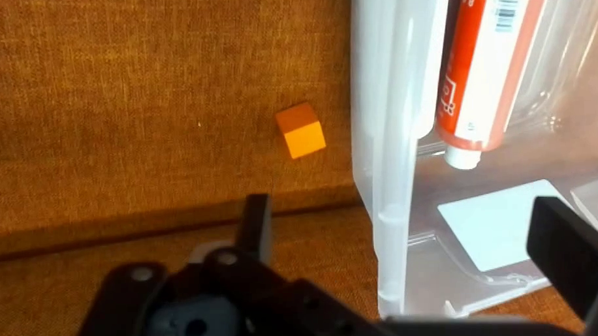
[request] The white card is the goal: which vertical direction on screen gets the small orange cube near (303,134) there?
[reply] Down
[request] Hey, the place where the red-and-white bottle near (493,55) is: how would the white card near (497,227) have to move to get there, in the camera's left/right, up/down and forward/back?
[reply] 2.9 centimetres left, 12.0 centimetres up, 7.1 centimetres back
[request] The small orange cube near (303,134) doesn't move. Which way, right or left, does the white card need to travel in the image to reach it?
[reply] Left
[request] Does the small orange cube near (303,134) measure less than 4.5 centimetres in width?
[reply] Yes
